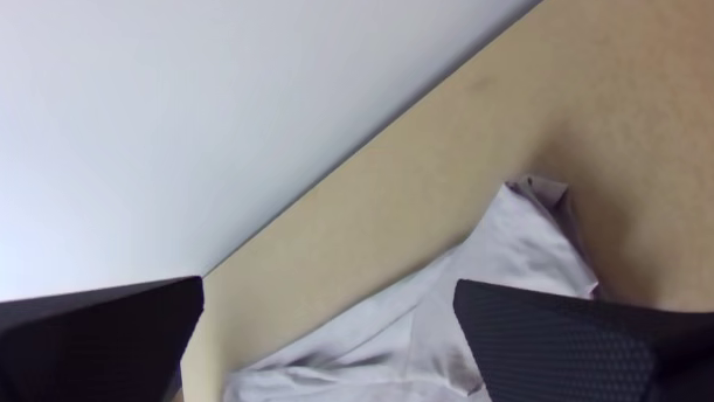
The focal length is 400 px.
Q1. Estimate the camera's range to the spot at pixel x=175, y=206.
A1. 60.5 cm

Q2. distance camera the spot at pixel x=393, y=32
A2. 42.3 cm

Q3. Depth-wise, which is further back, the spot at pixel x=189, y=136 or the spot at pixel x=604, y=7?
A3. the spot at pixel x=189, y=136

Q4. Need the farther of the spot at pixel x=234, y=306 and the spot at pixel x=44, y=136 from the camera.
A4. the spot at pixel x=234, y=306

